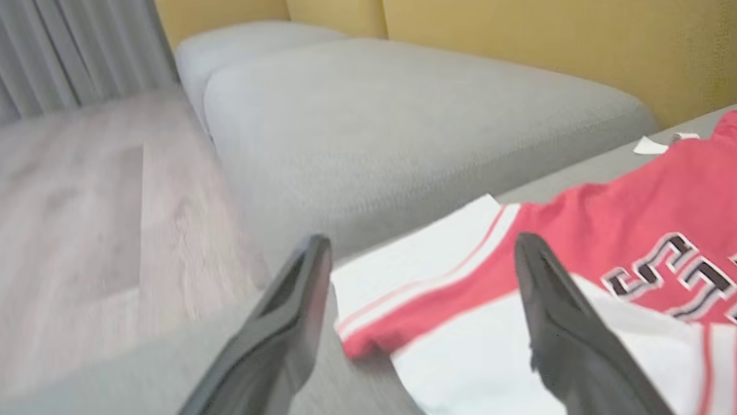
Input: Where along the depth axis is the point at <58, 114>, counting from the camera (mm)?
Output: 3014 millimeters
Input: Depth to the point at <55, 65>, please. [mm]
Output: 3073 millimeters
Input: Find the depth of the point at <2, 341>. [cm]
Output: 100.7 centimeters
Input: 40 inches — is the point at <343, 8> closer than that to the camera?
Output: no
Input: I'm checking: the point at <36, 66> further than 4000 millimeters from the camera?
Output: no
